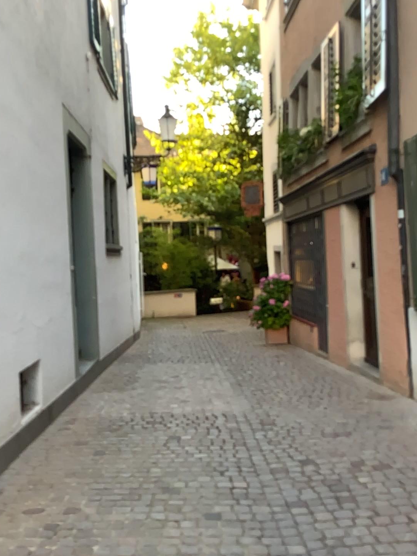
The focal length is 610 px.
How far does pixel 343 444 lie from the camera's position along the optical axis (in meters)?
4.39

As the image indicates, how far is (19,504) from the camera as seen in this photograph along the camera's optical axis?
335 cm

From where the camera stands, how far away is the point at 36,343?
193 inches

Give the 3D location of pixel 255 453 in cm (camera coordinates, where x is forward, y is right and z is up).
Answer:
(426, 32, -121)

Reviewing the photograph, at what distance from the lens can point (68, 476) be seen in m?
3.76

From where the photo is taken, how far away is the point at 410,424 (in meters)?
4.86

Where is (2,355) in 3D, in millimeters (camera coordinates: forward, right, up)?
(4051, -1381, -518)

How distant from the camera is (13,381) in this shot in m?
4.31

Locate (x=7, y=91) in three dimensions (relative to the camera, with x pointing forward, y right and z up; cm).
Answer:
(449, -151, 140)

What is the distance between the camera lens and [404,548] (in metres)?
2.78

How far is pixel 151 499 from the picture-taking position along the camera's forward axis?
3.42 m

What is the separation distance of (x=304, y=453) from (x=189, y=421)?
113 centimetres

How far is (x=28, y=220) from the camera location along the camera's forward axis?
4.80 metres
